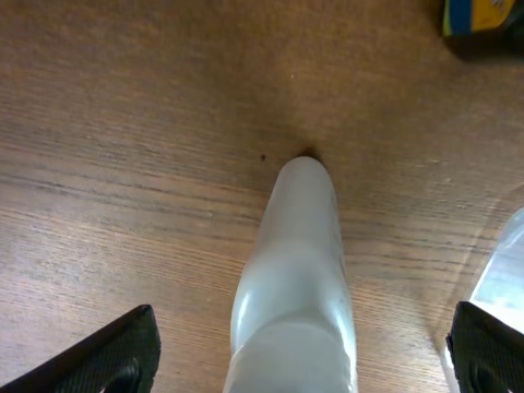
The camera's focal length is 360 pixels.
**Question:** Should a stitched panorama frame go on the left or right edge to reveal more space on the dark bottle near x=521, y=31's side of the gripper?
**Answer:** right

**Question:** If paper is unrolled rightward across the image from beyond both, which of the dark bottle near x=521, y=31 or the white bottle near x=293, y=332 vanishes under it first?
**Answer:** the white bottle

